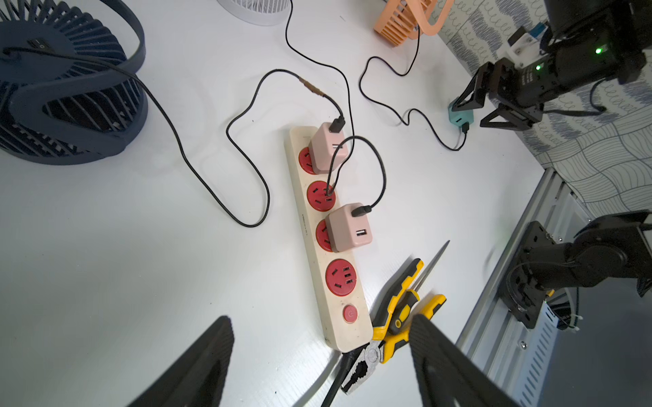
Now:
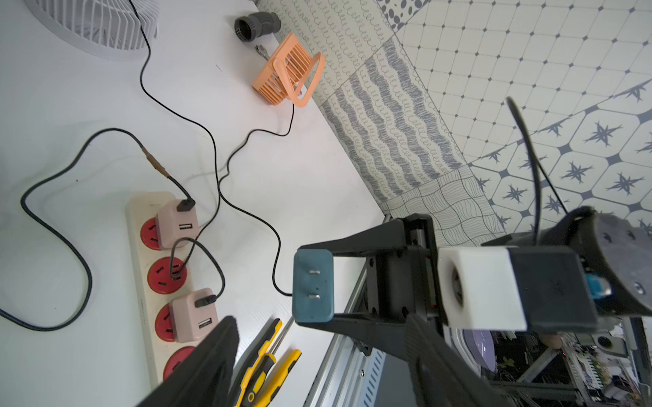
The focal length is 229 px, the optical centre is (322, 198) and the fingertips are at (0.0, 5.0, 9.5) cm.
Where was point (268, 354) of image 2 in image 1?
[411, 291]
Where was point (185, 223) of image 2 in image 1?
[337, 143]
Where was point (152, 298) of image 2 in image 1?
[312, 213]
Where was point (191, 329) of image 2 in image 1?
[350, 236]
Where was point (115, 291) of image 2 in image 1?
[283, 206]
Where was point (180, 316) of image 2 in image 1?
[337, 227]
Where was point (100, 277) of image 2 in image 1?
[273, 194]
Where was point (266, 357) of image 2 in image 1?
[408, 293]
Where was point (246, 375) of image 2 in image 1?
[391, 301]
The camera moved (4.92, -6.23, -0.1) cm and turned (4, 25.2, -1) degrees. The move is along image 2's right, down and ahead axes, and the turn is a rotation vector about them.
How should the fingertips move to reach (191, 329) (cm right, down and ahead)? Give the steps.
In image 1: (350, 236)
Lens distortion: small, but non-square pixels can throw off triangulation
Depth ≈ 20.2 cm
Right of the camera ≈ -11.6 cm
Down from the camera ≈ 10.9 cm
Offset = (right, down, depth) − fingertips = (-11.6, 10.9, 20.2) − (0.0, 5.0, 9.5) = (-11.6, 5.9, 10.7) cm
Between the fingers? no
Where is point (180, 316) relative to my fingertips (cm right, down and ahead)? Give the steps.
In image 1: (337, 227)
Lens distortion: small
With the camera's turn undone = (337, 227) rotated by (-4, -25.2, 1) degrees = (231, 246)
Parallax in y = 246 − 316 = -70 px
Pixels from centre = 246 − 198 = 48 px
Depth = (focal length × move down − pixels from centre × move ahead) / parallax = (229 × (-6.23) − 48 × (-0.1)) / (-70) = (-1426.67 − (-4.8)) / (-70) = -1421.87 / (-70) = 20.3 cm
Right of the camera ≈ -12.6 cm
Down from the camera ≈ 9.9 cm
Offset = (right, down, depth) − fingertips = (-12.6, 9.9, 20.3) − (0.0, 5.0, 9.5) = (-12.6, 4.9, 10.8) cm
Between the fingers? no
